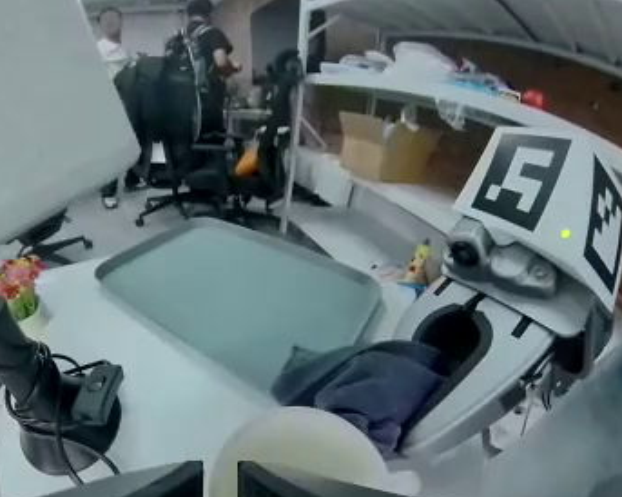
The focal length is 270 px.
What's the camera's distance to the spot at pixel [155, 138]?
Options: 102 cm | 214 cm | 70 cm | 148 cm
148 cm
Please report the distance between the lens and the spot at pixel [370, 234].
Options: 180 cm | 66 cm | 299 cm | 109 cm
180 cm
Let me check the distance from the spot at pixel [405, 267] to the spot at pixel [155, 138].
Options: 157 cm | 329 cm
157 cm
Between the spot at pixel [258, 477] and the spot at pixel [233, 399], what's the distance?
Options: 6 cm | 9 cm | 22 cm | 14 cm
14 cm
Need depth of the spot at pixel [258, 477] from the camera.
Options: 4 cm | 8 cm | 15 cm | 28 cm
8 cm
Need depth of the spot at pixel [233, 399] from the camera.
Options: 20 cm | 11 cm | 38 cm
20 cm
